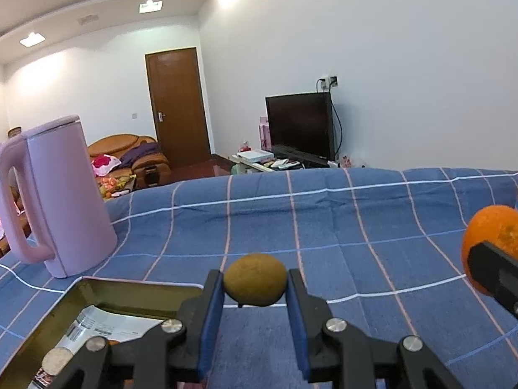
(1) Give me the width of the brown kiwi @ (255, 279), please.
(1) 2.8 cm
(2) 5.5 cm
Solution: (1)
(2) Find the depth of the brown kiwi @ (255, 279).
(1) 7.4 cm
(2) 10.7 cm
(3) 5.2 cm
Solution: (2)
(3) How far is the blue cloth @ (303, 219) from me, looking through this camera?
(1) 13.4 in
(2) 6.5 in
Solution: (1)
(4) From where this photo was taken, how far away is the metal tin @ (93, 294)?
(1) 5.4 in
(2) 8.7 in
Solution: (2)
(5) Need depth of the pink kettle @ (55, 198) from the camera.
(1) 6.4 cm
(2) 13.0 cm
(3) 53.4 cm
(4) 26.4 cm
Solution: (4)
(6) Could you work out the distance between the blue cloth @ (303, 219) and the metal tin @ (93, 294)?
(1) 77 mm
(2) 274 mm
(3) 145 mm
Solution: (2)
